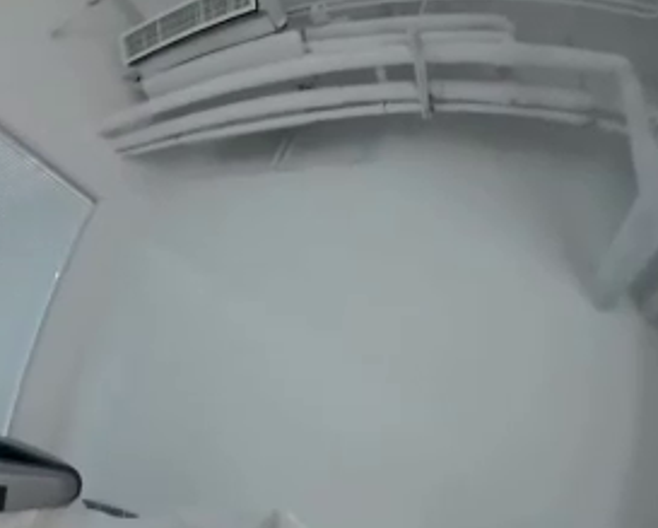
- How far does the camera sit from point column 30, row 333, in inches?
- 70.8 in.
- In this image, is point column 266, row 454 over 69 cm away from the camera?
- Yes.
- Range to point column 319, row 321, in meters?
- 1.574 m.
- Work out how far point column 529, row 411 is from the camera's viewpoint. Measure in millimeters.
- 1132 mm.
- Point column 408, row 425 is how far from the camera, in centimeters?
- 122.6 cm.
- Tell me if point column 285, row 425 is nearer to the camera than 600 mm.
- No.
